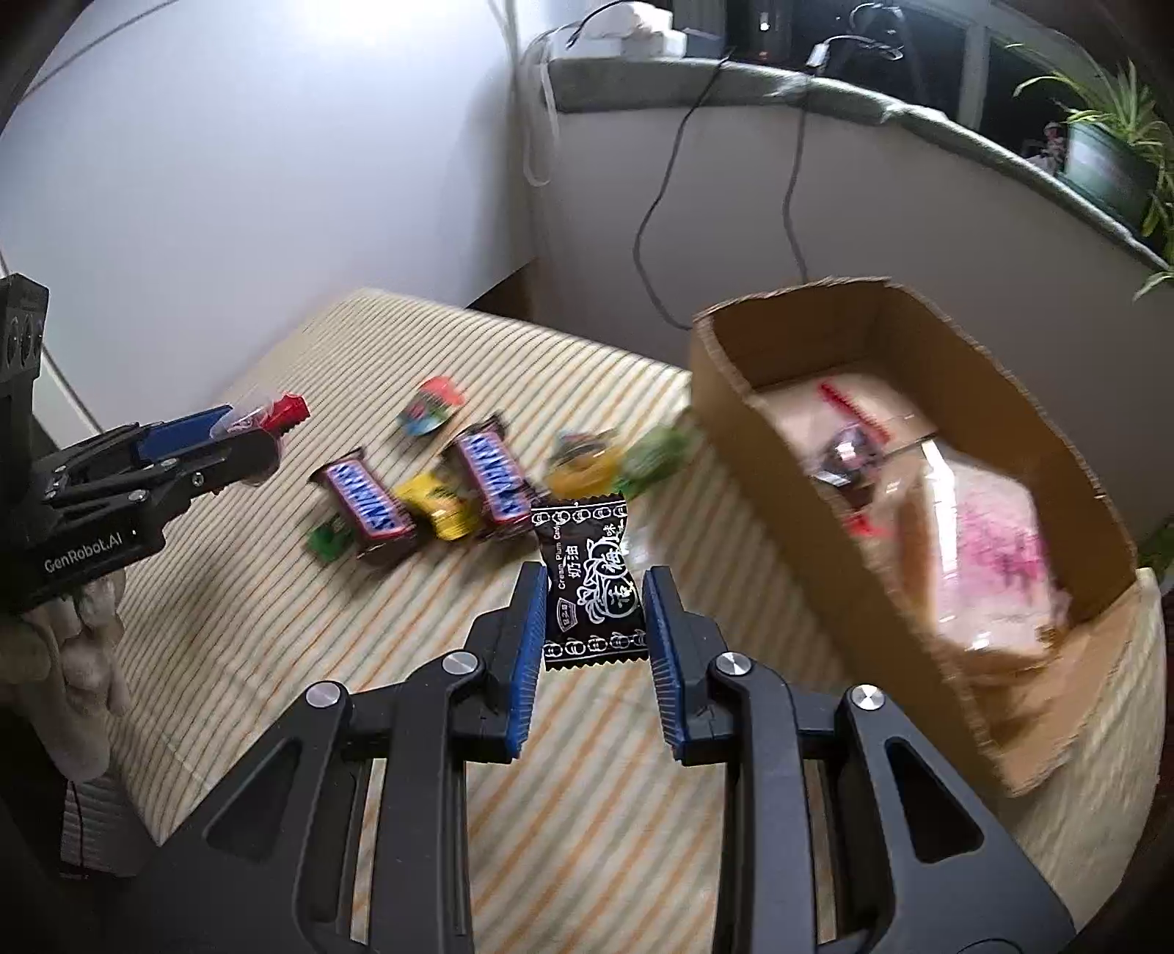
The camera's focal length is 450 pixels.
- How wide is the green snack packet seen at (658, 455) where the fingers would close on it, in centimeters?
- Close to 2.3cm.
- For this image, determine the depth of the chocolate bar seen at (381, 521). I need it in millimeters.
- That's 195mm.
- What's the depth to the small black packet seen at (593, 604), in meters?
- Looks like 0.114m.
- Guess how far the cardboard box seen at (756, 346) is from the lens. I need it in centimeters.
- About 23.3cm from the camera.
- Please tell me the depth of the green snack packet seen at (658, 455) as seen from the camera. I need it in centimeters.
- It's roughly 22.1cm from the lens.
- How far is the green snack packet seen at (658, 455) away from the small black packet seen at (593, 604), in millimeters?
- Roughly 119mm.
